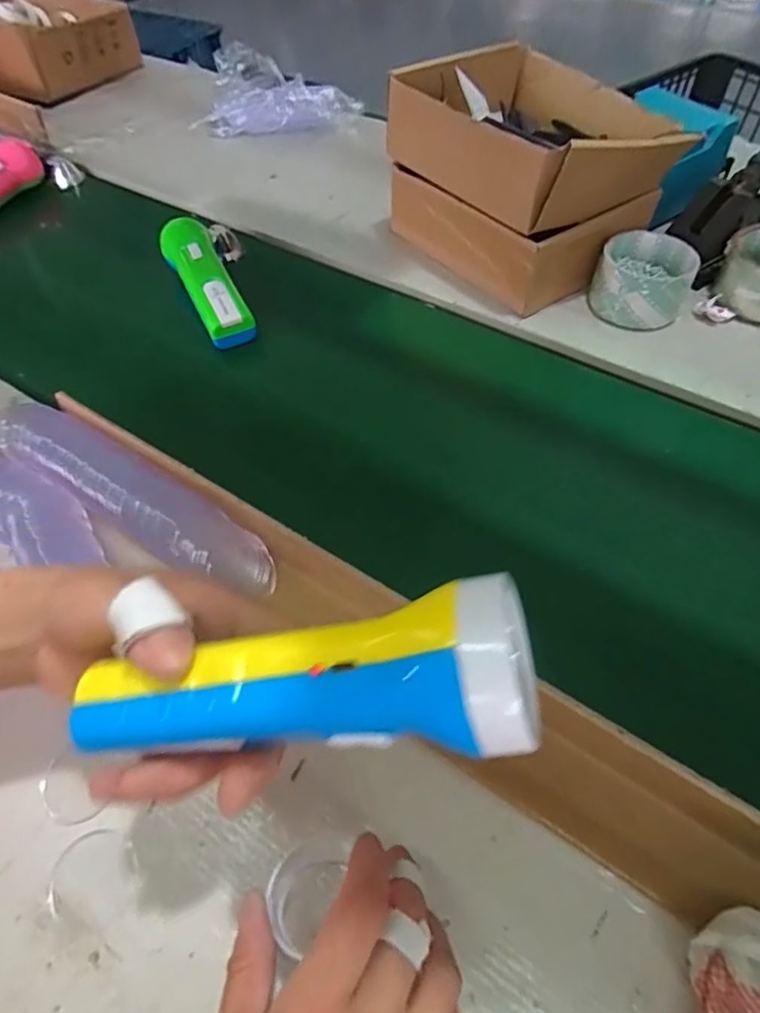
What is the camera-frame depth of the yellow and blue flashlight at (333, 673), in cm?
19.1
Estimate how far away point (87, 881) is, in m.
0.296
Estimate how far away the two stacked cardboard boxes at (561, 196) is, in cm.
57.2
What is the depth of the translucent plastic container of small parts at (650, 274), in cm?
53.8
